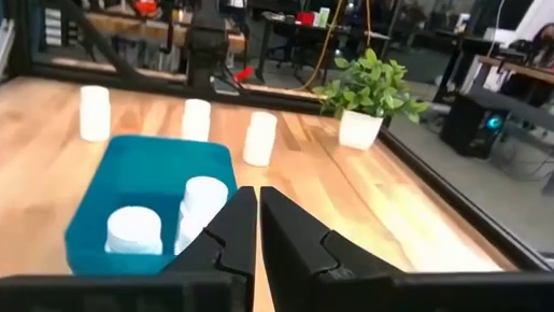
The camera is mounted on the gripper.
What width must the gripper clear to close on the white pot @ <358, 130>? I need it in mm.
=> 62mm
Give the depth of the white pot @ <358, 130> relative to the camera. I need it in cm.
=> 59.4cm
